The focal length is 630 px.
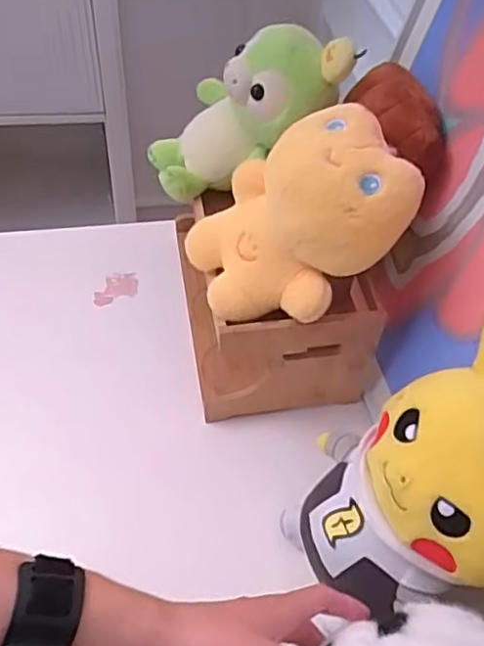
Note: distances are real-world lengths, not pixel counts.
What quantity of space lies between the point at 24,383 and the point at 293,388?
0.353 m

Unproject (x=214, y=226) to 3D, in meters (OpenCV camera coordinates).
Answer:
(-0.029, -0.102, 0.665)

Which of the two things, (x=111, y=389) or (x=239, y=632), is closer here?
(x=239, y=632)

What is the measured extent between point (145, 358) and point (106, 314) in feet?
0.268

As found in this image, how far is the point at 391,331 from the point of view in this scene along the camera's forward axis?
2.419 ft

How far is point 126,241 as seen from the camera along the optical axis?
919 millimetres

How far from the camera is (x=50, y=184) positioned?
1.365 metres

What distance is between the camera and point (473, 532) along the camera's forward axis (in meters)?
0.461

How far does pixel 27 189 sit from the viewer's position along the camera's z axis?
4.498ft

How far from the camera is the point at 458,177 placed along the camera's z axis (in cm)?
62.8

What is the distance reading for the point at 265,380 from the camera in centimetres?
70.4

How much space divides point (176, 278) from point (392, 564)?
1.624 feet

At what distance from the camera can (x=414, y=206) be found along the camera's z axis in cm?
55.8

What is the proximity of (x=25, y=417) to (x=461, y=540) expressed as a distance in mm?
565

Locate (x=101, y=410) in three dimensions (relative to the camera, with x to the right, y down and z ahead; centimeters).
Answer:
(-18.4, 11.4, 84.4)

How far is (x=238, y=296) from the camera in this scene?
2.097 ft

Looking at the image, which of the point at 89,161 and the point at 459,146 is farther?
the point at 89,161

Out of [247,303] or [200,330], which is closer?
[247,303]

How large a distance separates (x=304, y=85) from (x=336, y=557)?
46.7 centimetres

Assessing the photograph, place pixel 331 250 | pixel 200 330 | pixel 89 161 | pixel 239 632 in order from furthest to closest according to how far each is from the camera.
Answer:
pixel 89 161, pixel 200 330, pixel 331 250, pixel 239 632

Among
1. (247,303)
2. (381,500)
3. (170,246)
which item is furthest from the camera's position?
(170,246)

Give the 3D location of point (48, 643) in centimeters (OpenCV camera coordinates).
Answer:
(-10.3, 17.0, 35.0)

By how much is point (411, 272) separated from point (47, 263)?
503 millimetres
